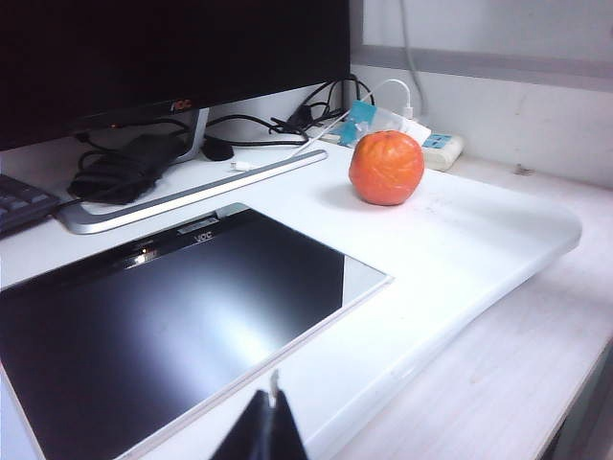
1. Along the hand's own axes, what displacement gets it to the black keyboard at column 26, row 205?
left: 263 millimetres, down: 97 millimetres, forward: 301 millimetres
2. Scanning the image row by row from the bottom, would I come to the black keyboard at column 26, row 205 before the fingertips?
no
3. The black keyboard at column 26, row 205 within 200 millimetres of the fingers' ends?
no
